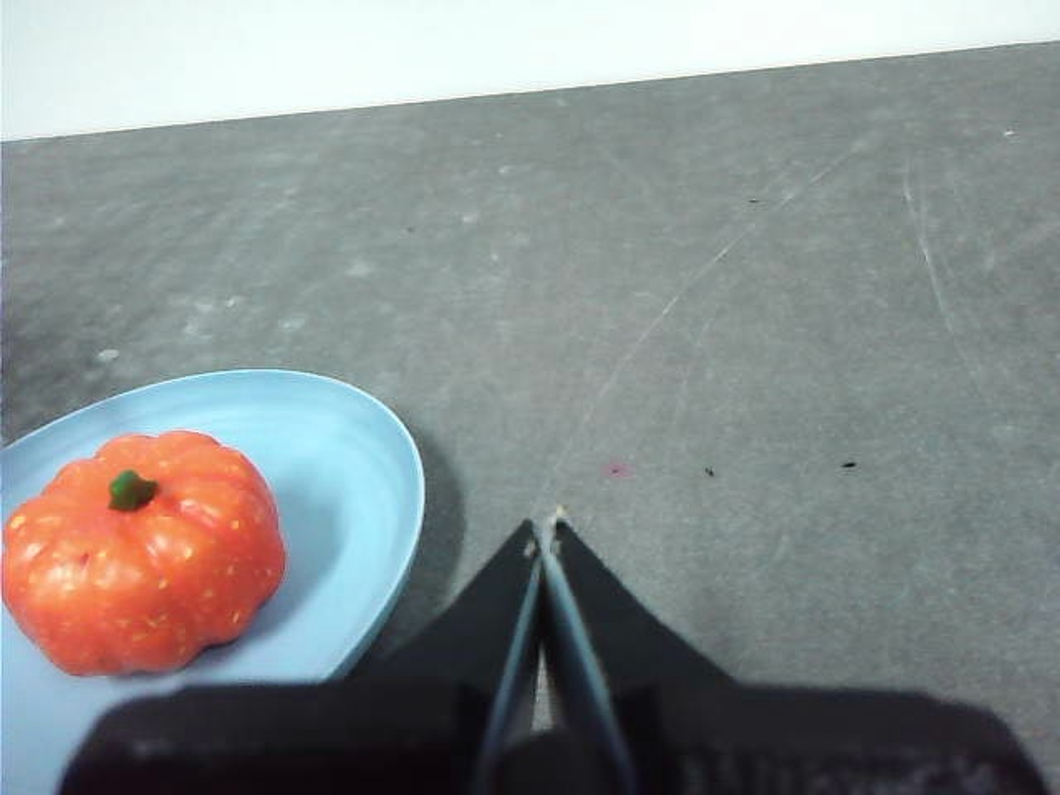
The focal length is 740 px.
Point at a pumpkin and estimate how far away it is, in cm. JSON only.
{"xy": [144, 558], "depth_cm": 21.5}
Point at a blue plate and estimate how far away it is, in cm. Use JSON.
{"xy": [337, 456], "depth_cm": 31.6}
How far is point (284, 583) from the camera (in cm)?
26.9
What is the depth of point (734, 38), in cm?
69.3
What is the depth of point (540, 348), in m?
0.373
